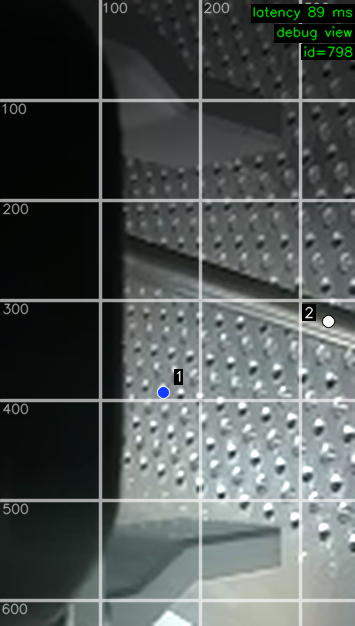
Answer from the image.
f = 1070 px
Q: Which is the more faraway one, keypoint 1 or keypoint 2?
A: keypoint 1
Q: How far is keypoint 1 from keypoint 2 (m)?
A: 0.250 m
